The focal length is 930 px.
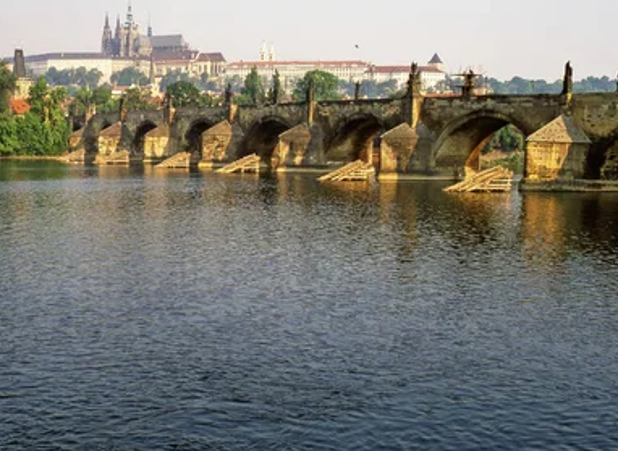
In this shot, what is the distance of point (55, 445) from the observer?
17755 mm

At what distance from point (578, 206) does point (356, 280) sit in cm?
3294

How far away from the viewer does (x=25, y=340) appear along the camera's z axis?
25.4 metres

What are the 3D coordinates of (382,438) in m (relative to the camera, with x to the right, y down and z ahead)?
(1.50, 4.34, 18.77)

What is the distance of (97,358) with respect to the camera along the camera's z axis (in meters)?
23.9

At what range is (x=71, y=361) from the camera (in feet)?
77.2

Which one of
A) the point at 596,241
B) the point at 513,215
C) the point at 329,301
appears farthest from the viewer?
the point at 513,215

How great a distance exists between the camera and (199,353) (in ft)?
81.2

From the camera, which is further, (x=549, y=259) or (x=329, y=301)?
(x=549, y=259)

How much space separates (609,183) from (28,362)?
60139 mm

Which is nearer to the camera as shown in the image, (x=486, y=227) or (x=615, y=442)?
(x=615, y=442)

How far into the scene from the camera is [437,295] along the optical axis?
32.9 metres

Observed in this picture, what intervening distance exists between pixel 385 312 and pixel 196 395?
1015cm

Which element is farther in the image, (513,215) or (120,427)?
(513,215)

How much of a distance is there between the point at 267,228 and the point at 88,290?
19952 mm

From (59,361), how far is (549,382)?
12346 mm

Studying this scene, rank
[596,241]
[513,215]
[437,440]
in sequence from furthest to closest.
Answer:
1. [513,215]
2. [596,241]
3. [437,440]

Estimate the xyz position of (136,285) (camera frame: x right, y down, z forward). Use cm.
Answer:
(-641, 222, 3408)

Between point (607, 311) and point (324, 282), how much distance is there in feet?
33.2

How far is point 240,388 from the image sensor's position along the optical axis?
21808mm

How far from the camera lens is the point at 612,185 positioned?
2944 inches

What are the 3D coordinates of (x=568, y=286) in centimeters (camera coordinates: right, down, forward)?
(956, 229, 3491)

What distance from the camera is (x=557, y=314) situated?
30.2 metres
